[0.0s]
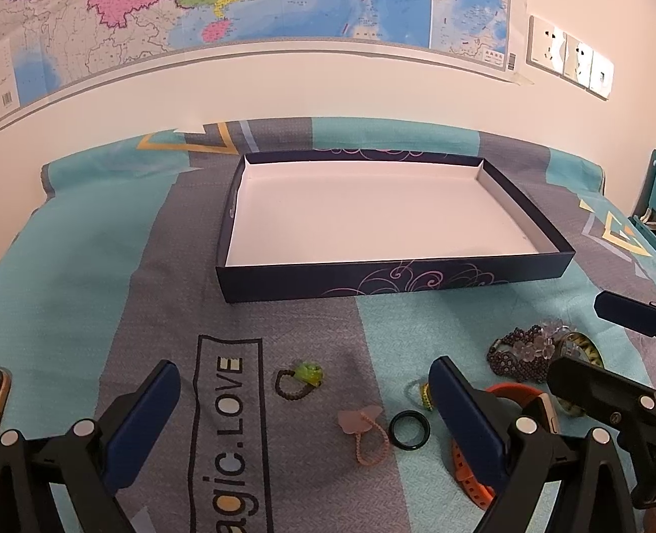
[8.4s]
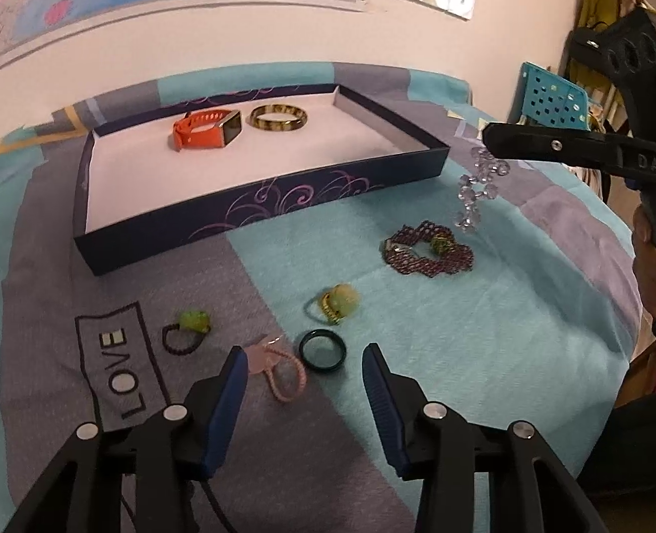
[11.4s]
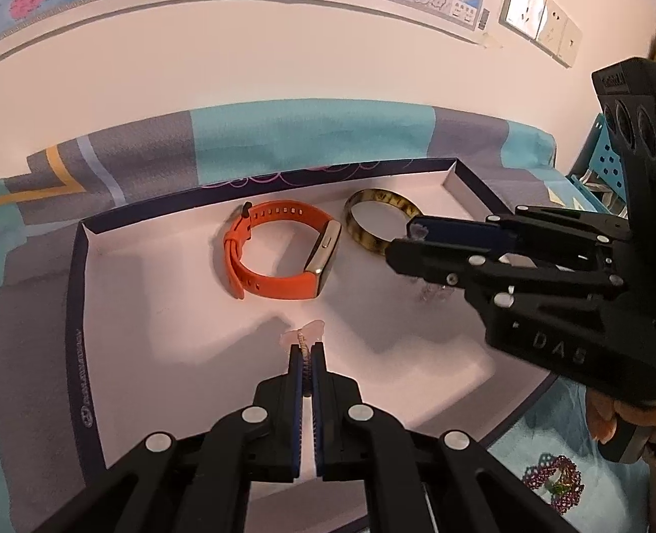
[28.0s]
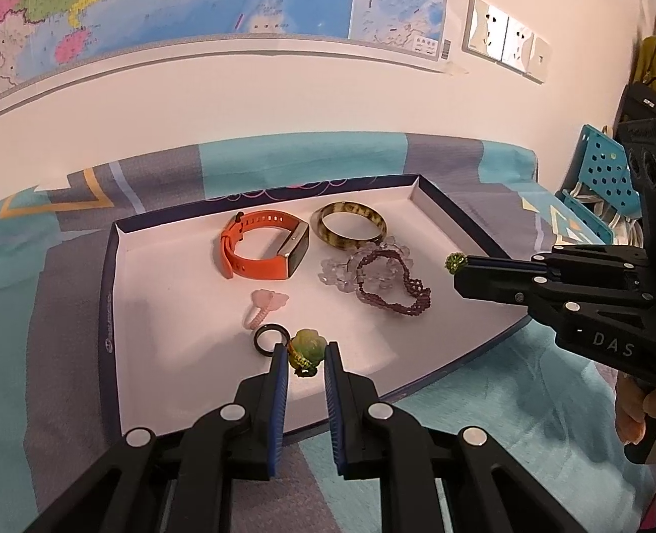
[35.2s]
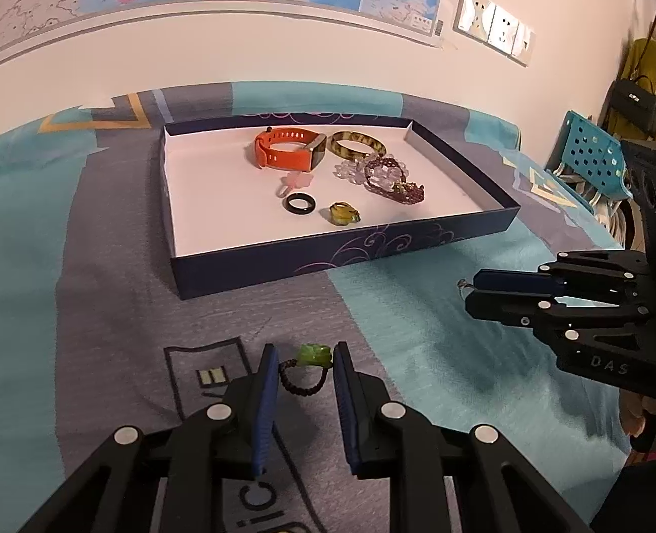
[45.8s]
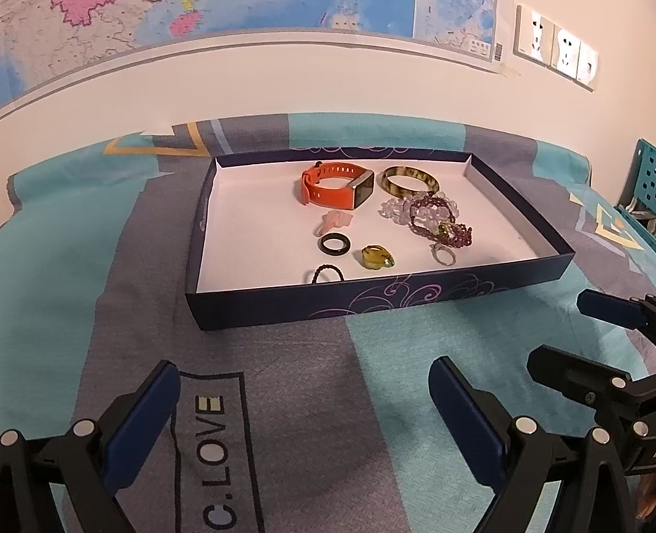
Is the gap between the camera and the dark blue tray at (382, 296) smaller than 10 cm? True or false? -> False
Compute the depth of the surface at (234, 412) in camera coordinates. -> Approx. 13.6 cm
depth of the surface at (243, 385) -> Approx. 14.8 cm
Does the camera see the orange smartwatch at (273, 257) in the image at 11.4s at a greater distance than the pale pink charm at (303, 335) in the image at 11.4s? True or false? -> True
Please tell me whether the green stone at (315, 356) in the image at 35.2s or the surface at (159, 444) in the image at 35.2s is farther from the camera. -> The green stone at (315, 356) in the image at 35.2s
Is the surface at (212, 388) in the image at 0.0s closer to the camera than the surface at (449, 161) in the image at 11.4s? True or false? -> True
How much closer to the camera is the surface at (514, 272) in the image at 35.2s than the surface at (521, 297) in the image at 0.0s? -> 4.6 cm
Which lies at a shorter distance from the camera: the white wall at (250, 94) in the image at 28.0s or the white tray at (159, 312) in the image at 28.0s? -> The white tray
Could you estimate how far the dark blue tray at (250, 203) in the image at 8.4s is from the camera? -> Approx. 18.0 cm
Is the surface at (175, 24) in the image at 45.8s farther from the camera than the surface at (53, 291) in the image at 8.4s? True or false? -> True
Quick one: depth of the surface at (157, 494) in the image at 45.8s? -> Approx. 9.6 cm
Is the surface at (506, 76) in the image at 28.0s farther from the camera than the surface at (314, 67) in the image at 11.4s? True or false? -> True
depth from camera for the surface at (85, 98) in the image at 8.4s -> Approx. 24.9 cm
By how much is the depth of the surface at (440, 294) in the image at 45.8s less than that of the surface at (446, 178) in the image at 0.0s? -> 16.1 cm
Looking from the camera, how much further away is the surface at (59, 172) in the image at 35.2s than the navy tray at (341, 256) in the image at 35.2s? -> Approx. 3.0 cm
